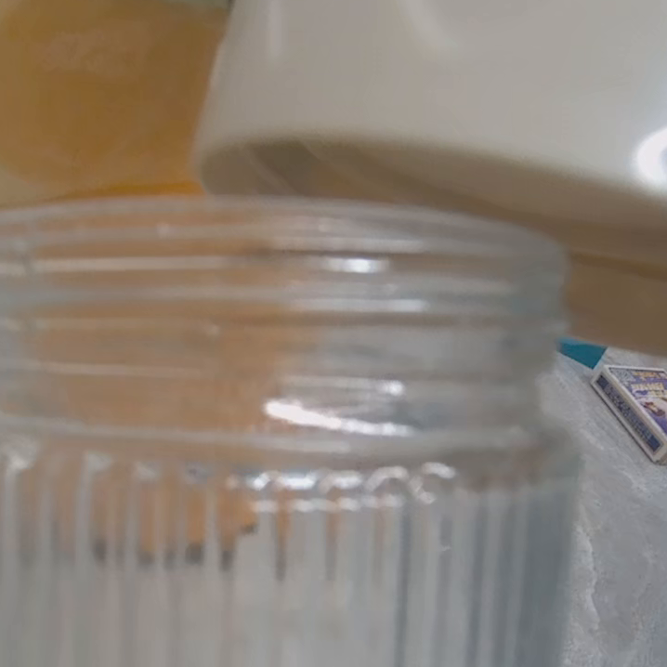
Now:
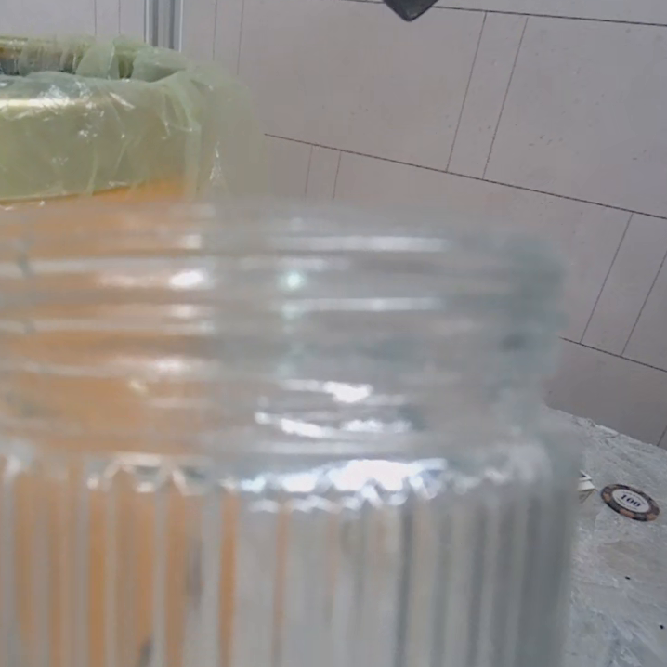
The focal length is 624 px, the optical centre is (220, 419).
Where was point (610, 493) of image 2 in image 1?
out of view
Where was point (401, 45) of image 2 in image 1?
out of view
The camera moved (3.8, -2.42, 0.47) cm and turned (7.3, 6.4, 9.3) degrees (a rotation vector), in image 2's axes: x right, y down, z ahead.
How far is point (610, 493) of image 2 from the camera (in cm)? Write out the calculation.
In image 1: out of view, so can't triangulate
Depth ≈ 49.5 cm
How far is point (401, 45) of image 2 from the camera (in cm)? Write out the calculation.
In image 1: out of view, so can't triangulate
Depth ≈ 62.8 cm
